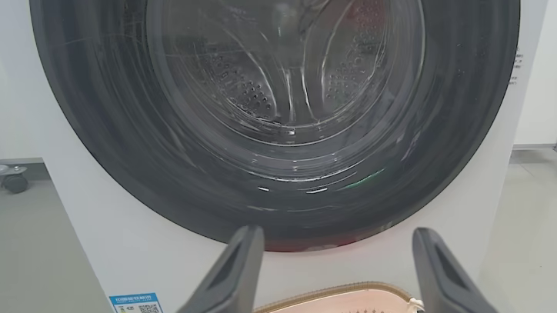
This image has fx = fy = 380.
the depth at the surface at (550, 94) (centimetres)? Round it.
I'd say 99 cm.
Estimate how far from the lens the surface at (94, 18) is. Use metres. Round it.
It's about 0.39 m away.
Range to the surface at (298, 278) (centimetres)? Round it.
Roughly 55 cm.
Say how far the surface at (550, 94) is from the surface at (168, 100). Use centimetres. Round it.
Looks like 106 cm.
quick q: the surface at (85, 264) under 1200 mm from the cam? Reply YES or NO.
YES
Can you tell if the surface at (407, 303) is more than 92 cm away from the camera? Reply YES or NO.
NO
